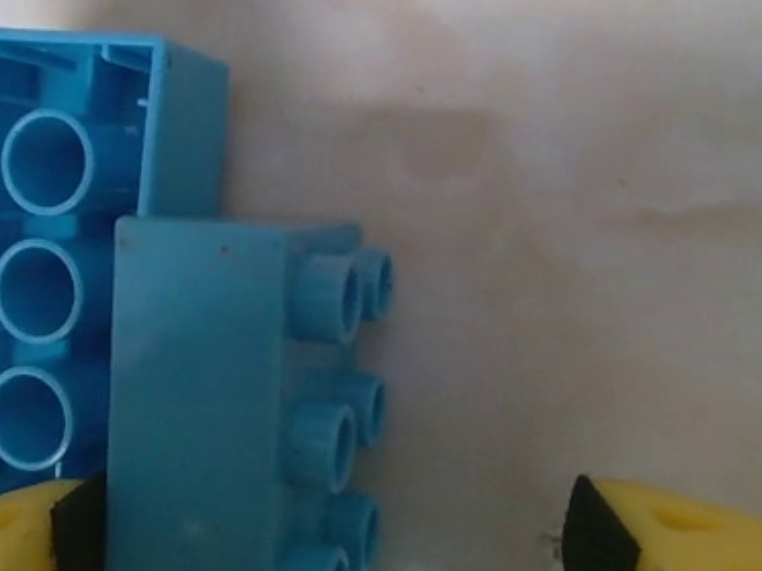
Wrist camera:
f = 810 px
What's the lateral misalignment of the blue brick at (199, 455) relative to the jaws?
Left 14 mm
